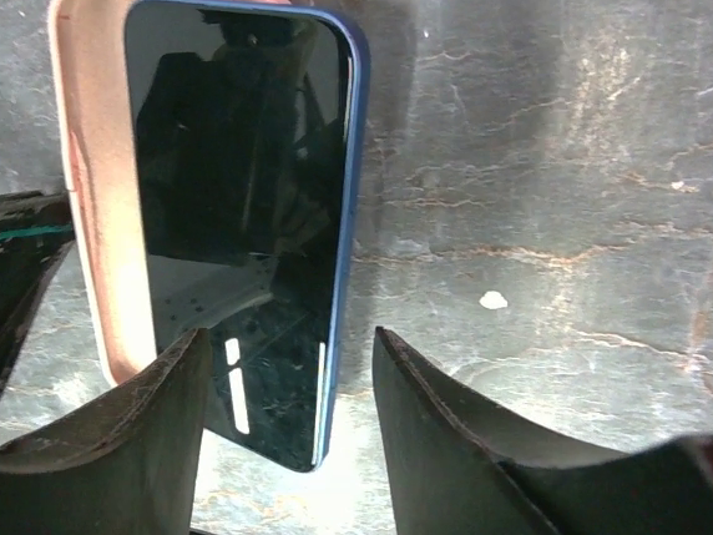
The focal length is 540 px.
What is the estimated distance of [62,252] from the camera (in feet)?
0.569

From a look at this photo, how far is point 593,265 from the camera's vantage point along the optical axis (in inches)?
6.11

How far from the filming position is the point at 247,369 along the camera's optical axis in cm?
18.4

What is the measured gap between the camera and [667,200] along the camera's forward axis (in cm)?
14.4

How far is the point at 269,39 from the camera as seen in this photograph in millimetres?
129

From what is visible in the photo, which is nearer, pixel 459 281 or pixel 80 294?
pixel 459 281

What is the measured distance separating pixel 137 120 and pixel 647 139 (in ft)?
0.447

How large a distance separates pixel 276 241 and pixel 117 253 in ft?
0.227

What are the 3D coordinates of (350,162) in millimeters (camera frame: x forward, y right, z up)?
(141, -2, 27)

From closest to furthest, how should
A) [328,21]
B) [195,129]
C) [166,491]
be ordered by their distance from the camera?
[166,491] → [328,21] → [195,129]

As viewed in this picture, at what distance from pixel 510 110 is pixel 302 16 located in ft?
0.188

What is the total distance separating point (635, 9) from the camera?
127 mm

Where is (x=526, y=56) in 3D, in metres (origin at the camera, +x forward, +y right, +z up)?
(0.136, 0.041, 0.051)

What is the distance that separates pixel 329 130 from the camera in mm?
137

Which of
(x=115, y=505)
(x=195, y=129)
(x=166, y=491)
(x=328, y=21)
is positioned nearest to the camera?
(x=115, y=505)

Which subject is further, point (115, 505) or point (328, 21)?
point (328, 21)

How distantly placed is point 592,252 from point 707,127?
38mm

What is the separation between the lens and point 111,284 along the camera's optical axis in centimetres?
19.3

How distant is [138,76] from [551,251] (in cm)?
12.6

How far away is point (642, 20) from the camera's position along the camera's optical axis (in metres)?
0.128

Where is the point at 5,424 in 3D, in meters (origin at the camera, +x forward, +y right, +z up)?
(0.259, -0.183, -0.082)

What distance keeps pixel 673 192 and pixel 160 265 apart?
0.493ft

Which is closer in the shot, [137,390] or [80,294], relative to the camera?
[137,390]
